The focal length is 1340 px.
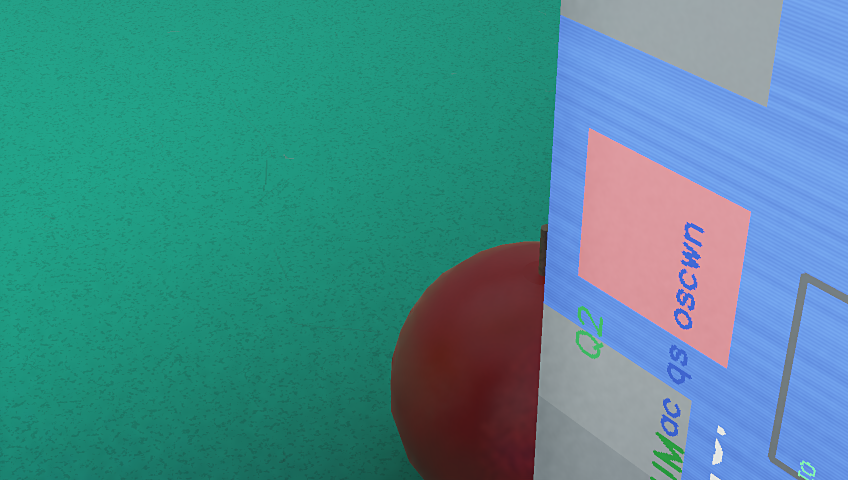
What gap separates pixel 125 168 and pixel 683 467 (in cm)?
26.5

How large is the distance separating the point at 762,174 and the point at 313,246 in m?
0.231

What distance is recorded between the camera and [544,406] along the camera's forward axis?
193 mm

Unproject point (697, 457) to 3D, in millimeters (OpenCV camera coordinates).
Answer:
(35, 27, 169)

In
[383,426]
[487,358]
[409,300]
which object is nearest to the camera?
[487,358]

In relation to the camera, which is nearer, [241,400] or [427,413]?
[427,413]

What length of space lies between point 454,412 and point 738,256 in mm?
104

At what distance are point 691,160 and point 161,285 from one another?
22.2cm

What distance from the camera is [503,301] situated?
250 mm

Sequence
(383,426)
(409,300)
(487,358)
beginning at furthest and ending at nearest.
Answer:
(409,300)
(383,426)
(487,358)

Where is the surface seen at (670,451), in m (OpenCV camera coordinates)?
(0.032, 0.027, 0.173)

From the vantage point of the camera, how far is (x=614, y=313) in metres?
0.173

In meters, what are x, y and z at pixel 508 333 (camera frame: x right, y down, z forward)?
(0.015, 0.017, 0.246)

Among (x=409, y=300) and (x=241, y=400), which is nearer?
(x=241, y=400)

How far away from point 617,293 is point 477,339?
78 mm

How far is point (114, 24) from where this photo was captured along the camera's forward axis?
49.1cm

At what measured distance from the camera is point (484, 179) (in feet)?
1.298

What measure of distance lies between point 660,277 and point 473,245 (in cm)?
20.3

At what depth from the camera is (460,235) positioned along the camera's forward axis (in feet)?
1.213

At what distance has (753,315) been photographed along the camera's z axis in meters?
0.153

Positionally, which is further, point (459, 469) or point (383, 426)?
point (383, 426)

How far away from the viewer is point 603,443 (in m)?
0.184

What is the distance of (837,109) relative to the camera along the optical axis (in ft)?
0.438
